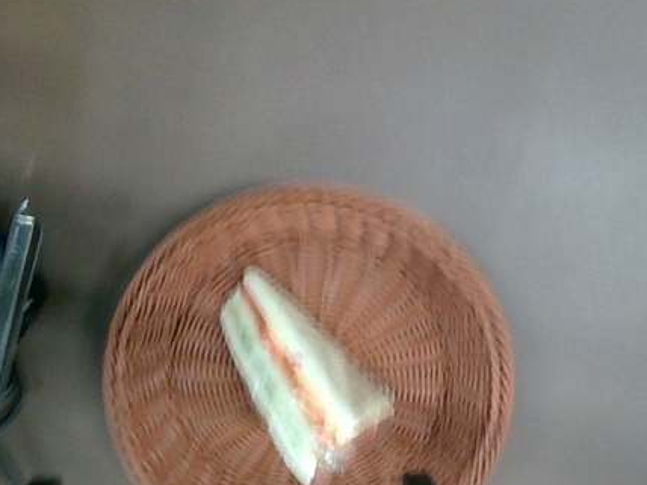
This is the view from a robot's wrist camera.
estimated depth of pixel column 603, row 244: 45.0 centimetres
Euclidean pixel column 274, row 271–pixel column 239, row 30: 17.6 centimetres
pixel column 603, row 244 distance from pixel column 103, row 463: 43.9 centimetres
